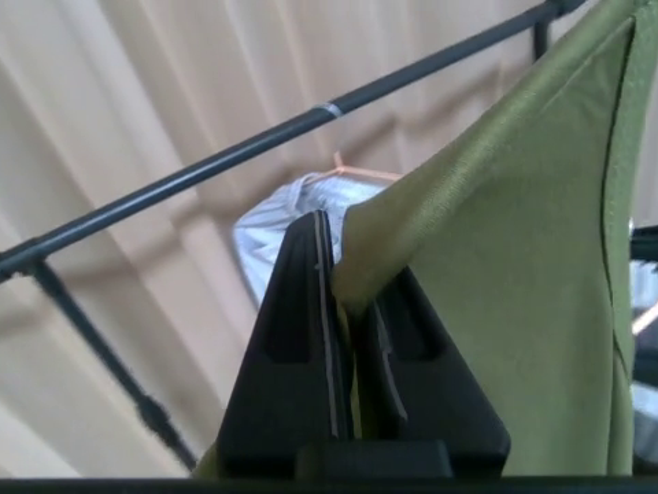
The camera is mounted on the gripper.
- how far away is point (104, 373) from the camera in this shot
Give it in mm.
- about 808 millimeters
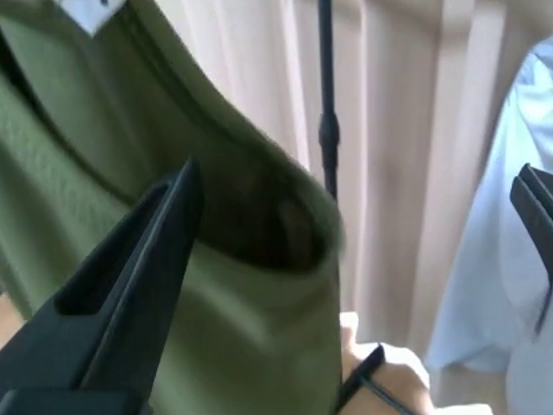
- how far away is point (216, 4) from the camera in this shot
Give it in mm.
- about 805 millimeters
